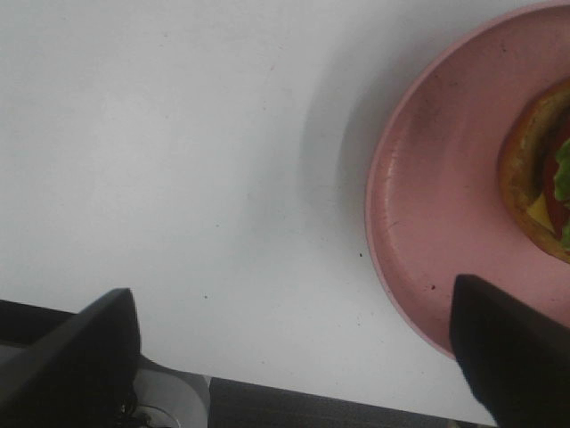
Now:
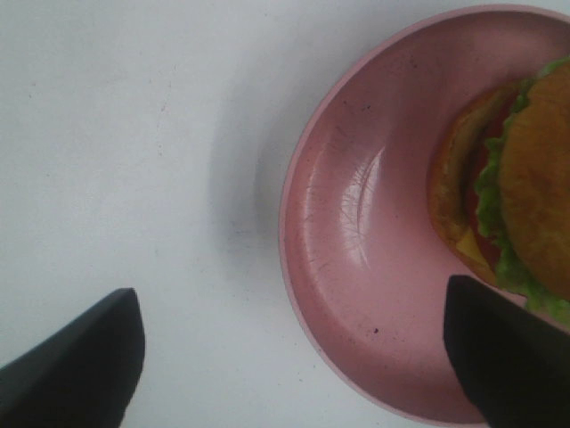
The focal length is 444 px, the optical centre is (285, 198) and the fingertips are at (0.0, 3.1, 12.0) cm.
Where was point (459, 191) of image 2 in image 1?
[533, 164]
